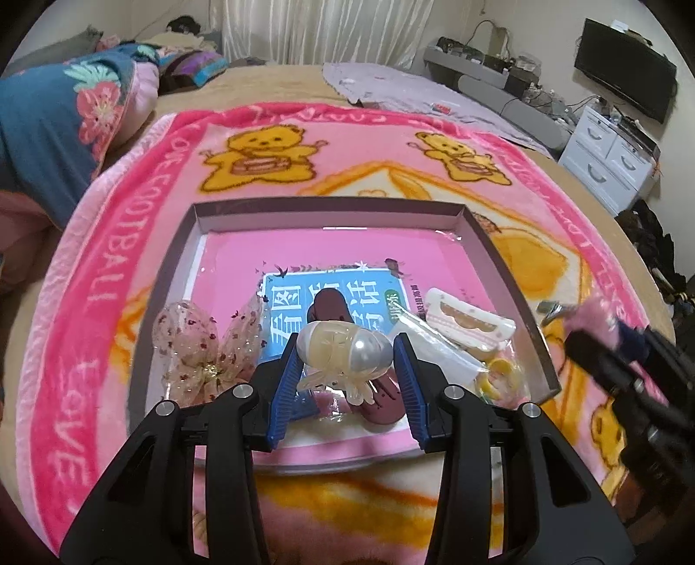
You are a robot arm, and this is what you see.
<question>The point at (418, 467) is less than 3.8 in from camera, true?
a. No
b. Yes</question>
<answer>a.</answer>
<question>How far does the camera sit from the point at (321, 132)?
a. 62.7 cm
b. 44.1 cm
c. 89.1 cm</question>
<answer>b.</answer>
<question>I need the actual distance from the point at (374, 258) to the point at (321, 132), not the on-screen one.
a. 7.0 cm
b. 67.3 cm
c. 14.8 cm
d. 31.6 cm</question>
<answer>d.</answer>
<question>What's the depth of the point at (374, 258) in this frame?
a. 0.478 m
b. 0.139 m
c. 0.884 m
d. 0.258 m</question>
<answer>d.</answer>
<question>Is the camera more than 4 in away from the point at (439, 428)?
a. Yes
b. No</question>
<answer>b.</answer>
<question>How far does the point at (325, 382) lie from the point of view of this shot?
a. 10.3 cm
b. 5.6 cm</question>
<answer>a.</answer>
